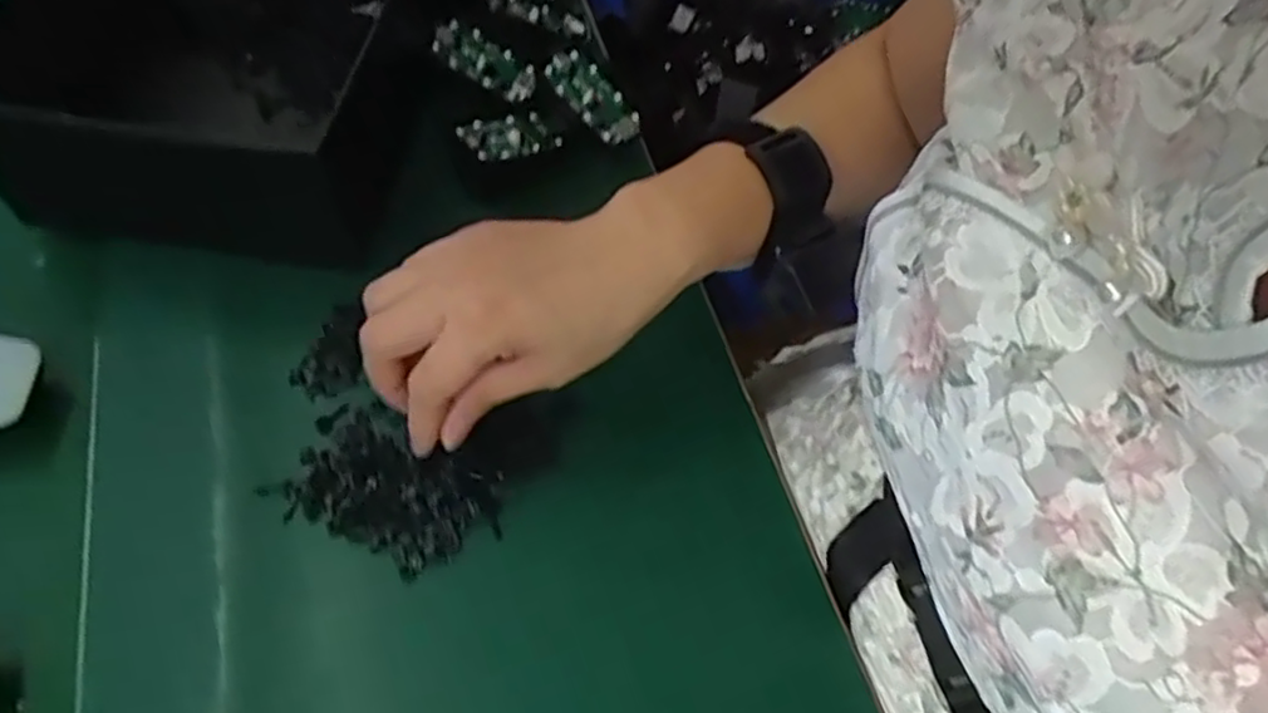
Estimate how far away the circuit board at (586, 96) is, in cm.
48.9
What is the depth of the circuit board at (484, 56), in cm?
49.8
